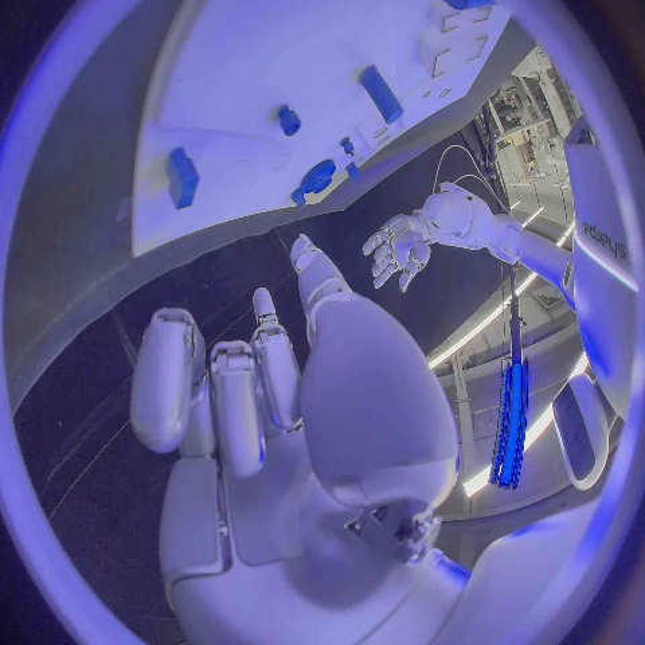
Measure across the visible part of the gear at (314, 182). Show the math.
Actual size ≈ 7.8 cm
Edges: (295, 202), (334, 163)
Size in pixels = √((334 - 295)² + (202 - 163)²) = 55 px
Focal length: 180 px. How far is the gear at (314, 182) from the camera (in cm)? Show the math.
Distance from the camera = focal length · actual size / size in pixels = 180 · 7.8 / 55 = 25.5 cm
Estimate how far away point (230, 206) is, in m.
0.178
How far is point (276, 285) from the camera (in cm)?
92.9
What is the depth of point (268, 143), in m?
0.127
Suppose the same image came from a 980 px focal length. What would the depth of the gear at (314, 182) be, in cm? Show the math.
Distance from the camera = focal length · actual size / size in pixels = 980 · 7.8 / 55 = 139.0 cm
